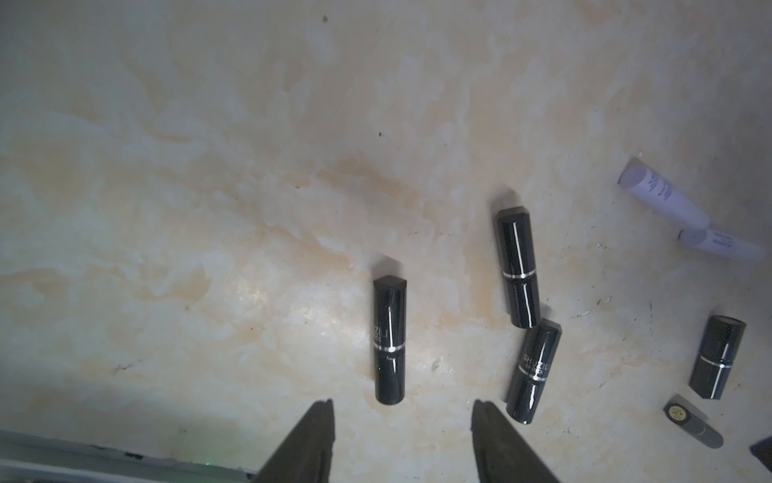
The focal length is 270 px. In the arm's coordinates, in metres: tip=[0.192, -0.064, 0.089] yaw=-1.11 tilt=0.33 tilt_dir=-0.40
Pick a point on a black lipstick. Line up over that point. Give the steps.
Black lipstick: at (390, 285)
Spot straight below the gripper: (364, 310)
Gap right in the picture ≈ 0.013 m
Gap up in the picture ≈ 0.018 m
Picture right, in the arm's axes = (cos(yaw), sin(yaw)) = (cos(-1.11), sin(-1.11)) = (0.445, -0.896)
Picture up, in the arm's axes = (-sin(yaw), cos(yaw)) = (0.896, 0.445)
Move = gap right × picture right + gap up × picture up = 0.013 × (0.445, -0.896) + 0.018 × (0.896, 0.445) = (0.022, -0.004) m
Target = tip + move = (0.192, -0.064) + (0.022, -0.004) = (0.214, -0.068) m
Length of the move = √(0.022² + (-0.004)²) = 0.022 m
Already lined up (within 0.02 m)? 0.022 ≥ 0.02, so no
